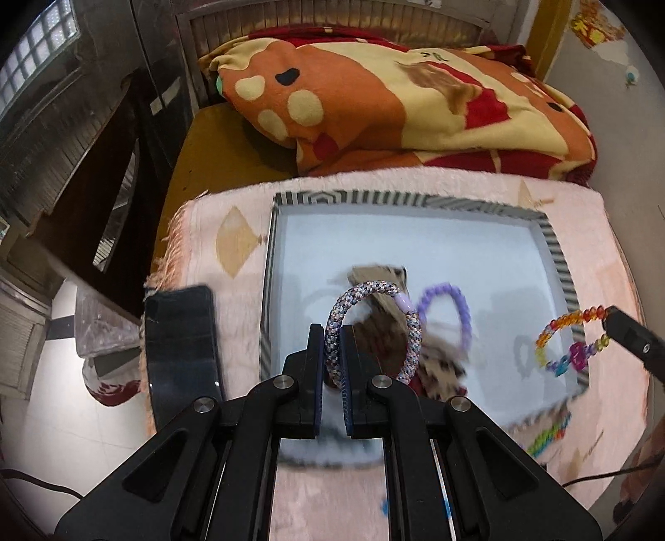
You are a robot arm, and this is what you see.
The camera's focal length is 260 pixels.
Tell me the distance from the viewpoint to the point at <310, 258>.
233 millimetres
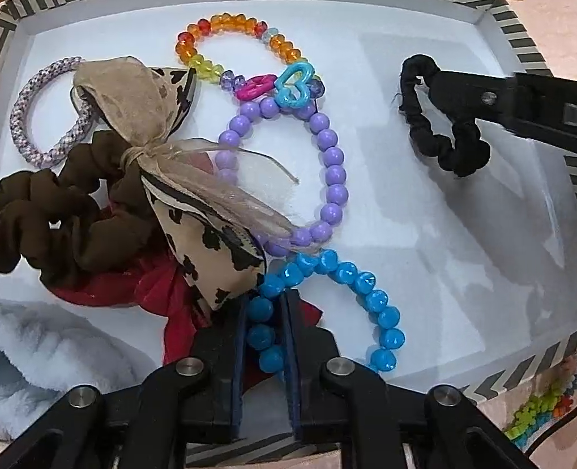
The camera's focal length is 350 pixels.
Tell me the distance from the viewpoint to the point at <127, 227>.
102 millimetres
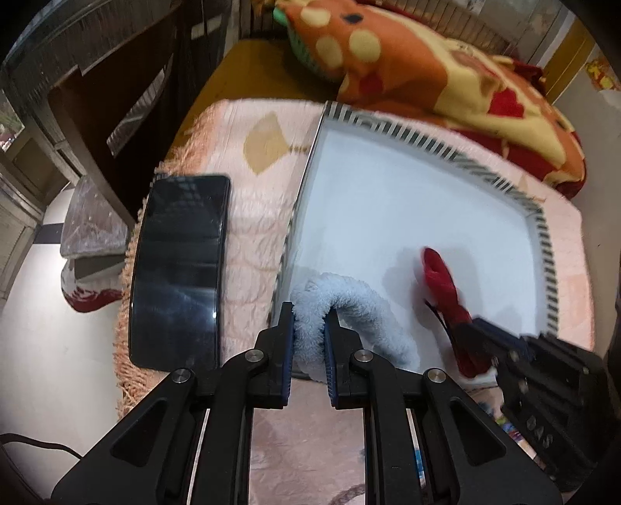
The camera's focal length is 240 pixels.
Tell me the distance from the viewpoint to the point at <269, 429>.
137 millimetres
